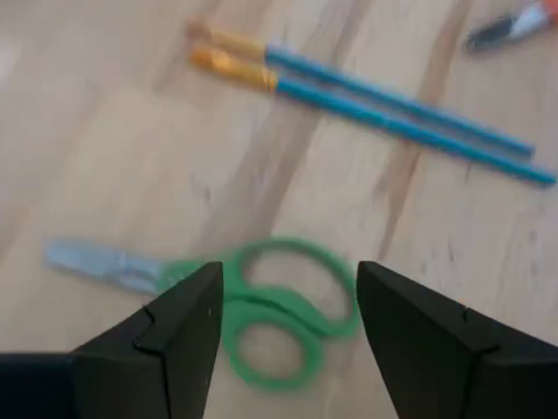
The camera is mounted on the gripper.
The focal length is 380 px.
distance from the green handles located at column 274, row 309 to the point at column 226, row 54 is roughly 0.114 m
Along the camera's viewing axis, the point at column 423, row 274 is 0.152 m out.
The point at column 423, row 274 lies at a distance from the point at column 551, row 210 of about 0.065 m.
